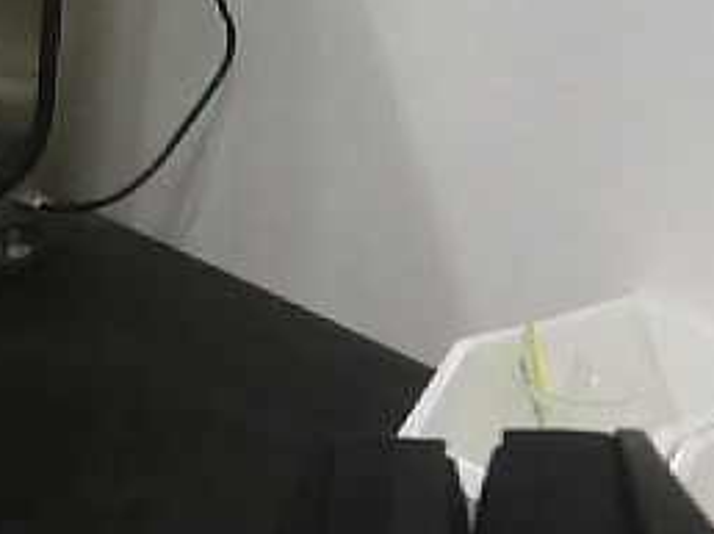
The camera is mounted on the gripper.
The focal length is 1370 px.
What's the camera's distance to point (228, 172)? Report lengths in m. 1.251 metres
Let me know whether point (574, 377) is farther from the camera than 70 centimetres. yes
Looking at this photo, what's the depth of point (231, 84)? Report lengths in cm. 123.7 centimetres
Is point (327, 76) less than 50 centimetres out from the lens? no
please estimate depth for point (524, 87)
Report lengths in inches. 39.5 inches
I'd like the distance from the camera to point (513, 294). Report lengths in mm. 1031 millimetres
